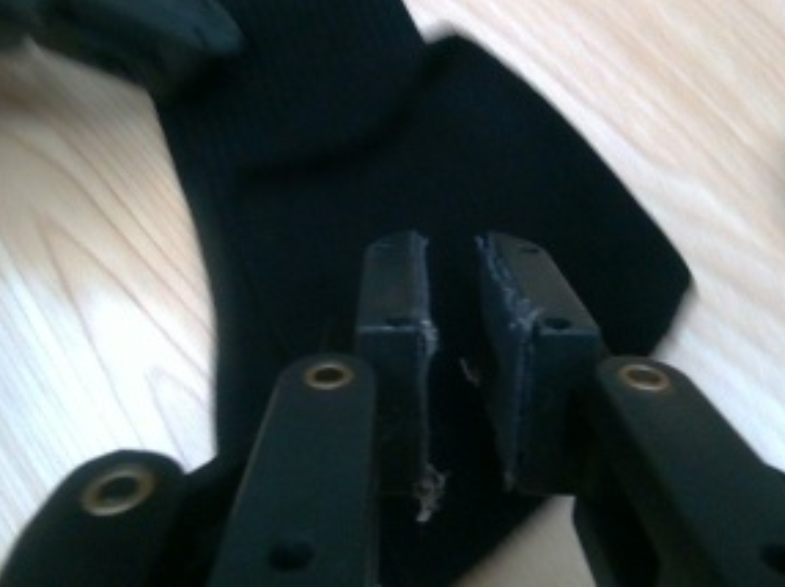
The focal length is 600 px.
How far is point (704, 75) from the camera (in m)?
0.162
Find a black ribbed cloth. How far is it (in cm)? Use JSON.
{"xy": [366, 133], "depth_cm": 14.9}
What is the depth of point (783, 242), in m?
0.145
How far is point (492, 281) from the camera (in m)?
0.091
